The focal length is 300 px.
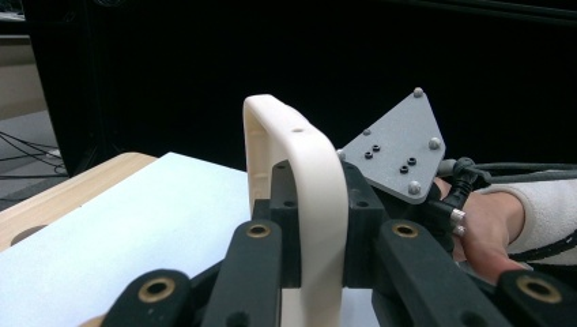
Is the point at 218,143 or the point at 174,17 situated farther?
the point at 218,143

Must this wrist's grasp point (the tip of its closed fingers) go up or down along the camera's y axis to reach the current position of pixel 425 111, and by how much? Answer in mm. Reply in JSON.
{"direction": "up", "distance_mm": 41}

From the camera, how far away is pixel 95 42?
1.102 metres

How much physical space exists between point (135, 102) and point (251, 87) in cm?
54.4

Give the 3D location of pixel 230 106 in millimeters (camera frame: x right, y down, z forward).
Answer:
(-211, -211, 1094)

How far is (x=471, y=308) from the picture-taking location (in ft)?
0.162

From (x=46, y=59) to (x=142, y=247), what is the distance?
1071 mm

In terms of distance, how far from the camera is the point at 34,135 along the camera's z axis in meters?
1.773

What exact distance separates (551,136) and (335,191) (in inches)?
40.48

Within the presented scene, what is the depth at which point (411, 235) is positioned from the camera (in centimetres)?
7.2

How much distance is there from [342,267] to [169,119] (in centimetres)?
125.3

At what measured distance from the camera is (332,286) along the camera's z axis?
8.6 cm

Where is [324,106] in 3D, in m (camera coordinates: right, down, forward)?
(0.123, -0.189, 0.980)

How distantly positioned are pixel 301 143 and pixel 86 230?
376 millimetres

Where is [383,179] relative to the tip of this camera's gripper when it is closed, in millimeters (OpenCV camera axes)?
(43, 1, 49)

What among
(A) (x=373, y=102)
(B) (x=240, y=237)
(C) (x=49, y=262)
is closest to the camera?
(B) (x=240, y=237)

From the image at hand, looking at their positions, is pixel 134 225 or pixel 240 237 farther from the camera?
pixel 134 225

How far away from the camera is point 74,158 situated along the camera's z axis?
49.41 inches

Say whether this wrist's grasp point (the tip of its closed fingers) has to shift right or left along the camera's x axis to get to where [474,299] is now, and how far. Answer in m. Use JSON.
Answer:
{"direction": "right", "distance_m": 0.023}

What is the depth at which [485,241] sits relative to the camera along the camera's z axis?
0.200 meters

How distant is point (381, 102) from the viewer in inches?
36.02

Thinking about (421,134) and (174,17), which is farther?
(174,17)

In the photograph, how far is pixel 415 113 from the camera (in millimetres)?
187

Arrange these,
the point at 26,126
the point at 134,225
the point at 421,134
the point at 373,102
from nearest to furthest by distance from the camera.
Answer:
the point at 421,134
the point at 134,225
the point at 373,102
the point at 26,126

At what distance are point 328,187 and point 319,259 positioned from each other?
2.1 cm

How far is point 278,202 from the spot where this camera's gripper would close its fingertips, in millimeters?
31

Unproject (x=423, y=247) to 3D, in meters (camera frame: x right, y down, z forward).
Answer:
(0.031, 0.019, 0.067)
